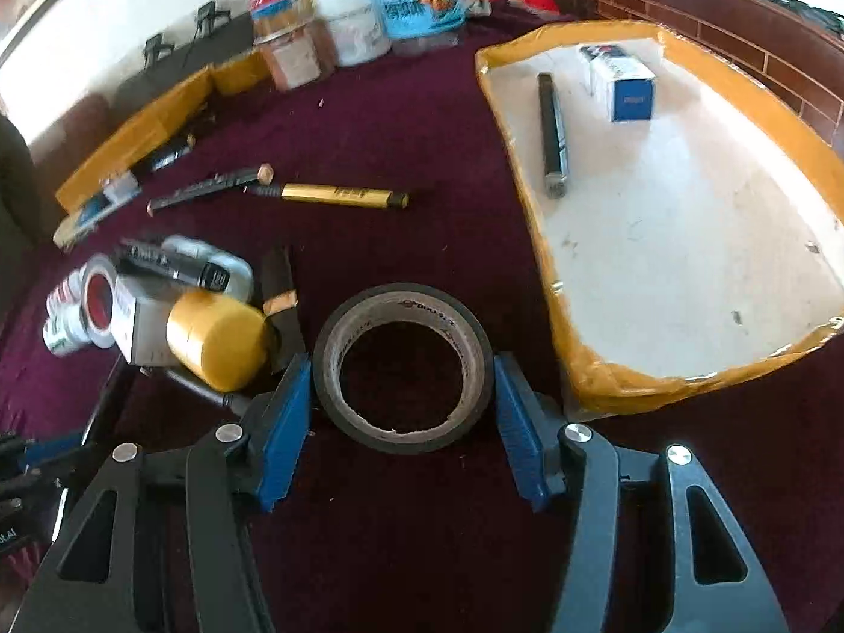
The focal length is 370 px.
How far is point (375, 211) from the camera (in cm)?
21.3
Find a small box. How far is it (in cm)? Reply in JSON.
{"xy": [144, 302], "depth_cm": 14.5}
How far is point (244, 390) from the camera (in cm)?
15.1
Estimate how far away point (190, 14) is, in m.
1.190
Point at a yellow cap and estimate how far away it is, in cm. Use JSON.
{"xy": [217, 334], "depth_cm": 13.5}
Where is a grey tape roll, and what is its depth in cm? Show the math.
Pixel: (401, 302)
Edges: (314, 376), (492, 360)
Size in pixels = sqrt((492 - 314)^2 + (376 - 360)^2) = 179 px
Actual size: about 5.6 cm
Depth = focal length * actual size / size in pixels = 370 * 5.6 / 179 = 11.6 cm
